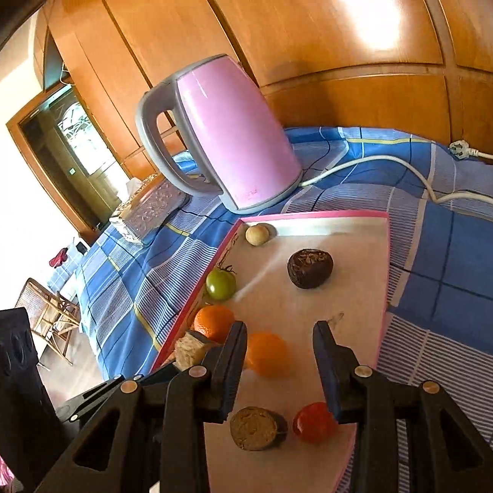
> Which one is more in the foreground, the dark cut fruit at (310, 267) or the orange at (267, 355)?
the orange
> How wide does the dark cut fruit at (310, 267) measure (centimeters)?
4.2 centimeters
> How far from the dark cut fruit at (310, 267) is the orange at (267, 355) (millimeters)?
87 millimeters
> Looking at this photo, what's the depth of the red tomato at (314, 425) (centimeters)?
12.3 centimeters
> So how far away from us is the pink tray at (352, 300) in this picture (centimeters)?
19.7 centimeters
